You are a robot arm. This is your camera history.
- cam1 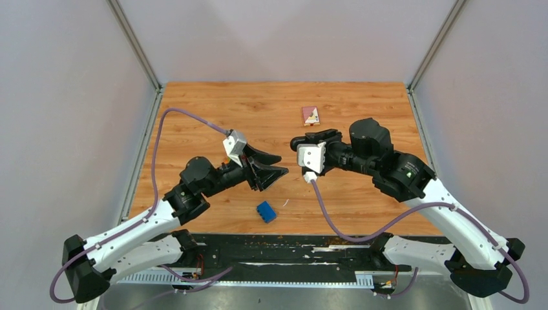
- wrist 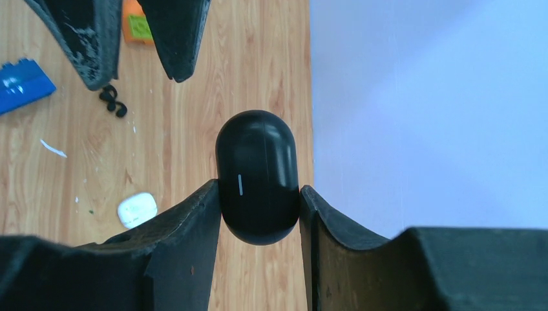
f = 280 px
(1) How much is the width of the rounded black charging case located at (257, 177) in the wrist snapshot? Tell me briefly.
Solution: About 0.038 metres across.
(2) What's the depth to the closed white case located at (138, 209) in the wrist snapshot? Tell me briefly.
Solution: About 0.404 metres.
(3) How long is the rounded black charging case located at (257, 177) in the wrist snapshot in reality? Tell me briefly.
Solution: Around 0.065 metres, longest side.
